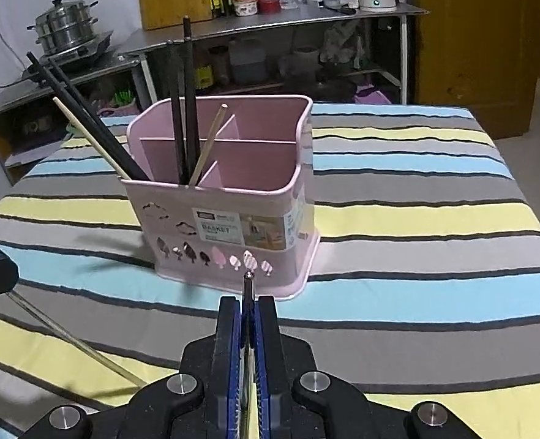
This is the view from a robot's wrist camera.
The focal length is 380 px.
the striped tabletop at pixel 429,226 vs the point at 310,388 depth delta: 0.270 meters
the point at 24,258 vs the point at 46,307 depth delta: 0.060 meters
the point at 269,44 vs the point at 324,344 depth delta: 1.326 meters
